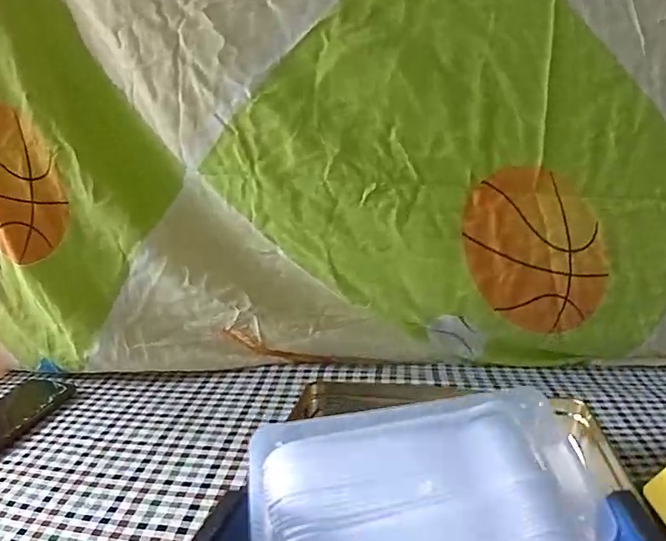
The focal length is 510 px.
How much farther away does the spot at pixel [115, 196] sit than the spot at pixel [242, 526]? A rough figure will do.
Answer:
~35 cm
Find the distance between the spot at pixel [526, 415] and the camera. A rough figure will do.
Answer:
~12 cm
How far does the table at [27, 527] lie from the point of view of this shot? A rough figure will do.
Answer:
~25 cm
